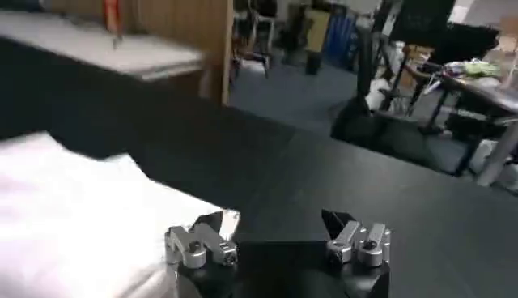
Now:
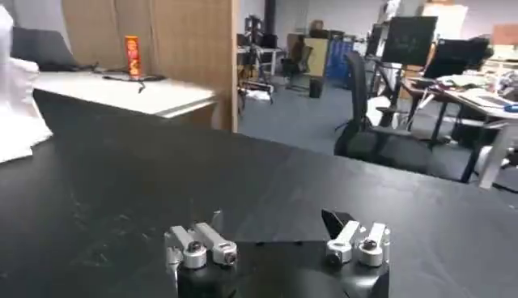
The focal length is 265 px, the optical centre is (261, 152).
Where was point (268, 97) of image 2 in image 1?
[263, 70]
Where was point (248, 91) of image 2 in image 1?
[243, 61]
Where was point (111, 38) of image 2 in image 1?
out of view
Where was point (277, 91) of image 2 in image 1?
[273, 64]
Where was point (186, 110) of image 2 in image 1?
[170, 73]
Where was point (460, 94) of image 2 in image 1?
[470, 82]
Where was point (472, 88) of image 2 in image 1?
[482, 77]
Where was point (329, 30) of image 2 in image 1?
[331, 3]
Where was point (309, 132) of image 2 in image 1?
[303, 110]
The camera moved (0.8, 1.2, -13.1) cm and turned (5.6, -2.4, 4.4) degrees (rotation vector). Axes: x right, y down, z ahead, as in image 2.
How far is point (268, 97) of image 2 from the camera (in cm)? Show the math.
In image 1: (263, 70)
Lens distortion: small
With the camera's turn undone = (263, 70) rotated by (-5.6, 2.4, -4.4) degrees = (269, 97)
Disparity in x = 269 − 268 = 1 px, too small to triangulate
Depth by eye ≈ 477.3 cm
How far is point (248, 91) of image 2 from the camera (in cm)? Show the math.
In image 1: (243, 61)
Lens distortion: small
With the camera's turn undone = (243, 61) rotated by (-5.6, 2.4, -4.4) degrees = (249, 90)
Disparity in x = 249 − 248 = 1 px, too small to triangulate
Depth by eye ≈ 510.0 cm
